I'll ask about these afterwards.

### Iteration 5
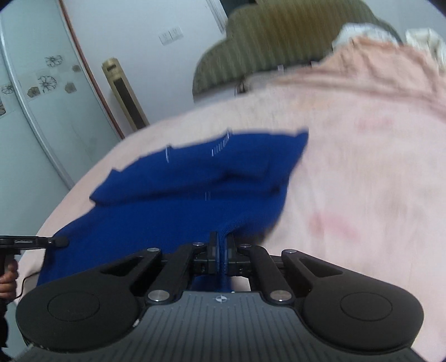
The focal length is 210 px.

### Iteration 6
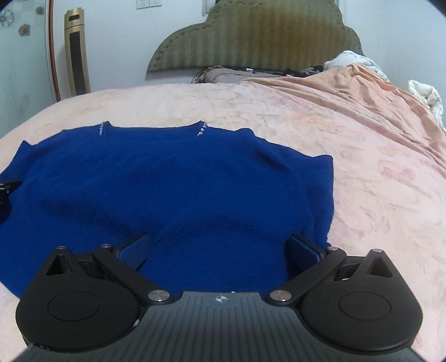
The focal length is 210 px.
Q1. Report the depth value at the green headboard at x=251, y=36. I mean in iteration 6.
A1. around 115.2 cm

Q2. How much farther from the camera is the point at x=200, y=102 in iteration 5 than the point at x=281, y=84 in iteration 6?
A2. 100.4 cm

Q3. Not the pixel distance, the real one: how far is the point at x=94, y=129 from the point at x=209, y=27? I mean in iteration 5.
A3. around 118.9 cm

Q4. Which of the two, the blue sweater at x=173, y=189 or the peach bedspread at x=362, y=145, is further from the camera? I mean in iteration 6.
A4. the peach bedspread

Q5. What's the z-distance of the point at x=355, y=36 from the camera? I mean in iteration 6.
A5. around 118.7 cm

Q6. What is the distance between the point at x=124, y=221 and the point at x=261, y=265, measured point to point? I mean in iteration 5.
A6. around 27.9 cm

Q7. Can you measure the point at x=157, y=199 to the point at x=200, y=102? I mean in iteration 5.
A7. around 141.4 cm

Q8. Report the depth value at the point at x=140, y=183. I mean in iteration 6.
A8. around 17.8 cm

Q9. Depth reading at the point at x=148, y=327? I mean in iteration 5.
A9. around 4.1 cm

